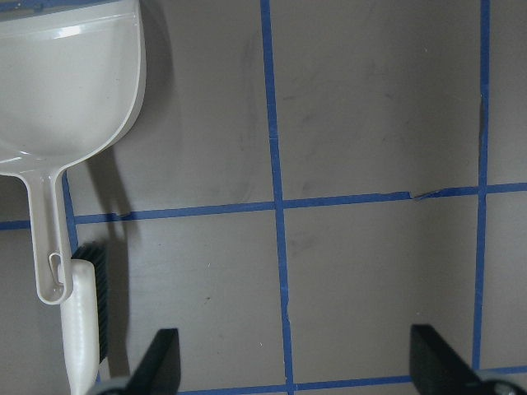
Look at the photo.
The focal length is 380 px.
[request] Where along the depth axis is the white dustpan at pixel (x=72, y=65), counting from the camera (millimeters)? Leave out the unit.
[reply] 414
[request] Actual length of the handle at pixel (x=52, y=253), please. Use millimeters. Leave out the unit.
[reply] 127
[request] Compute the depth of the handle at pixel (x=52, y=253) in camera coordinates. Use millimeters. Leave out the unit.
[reply] 364
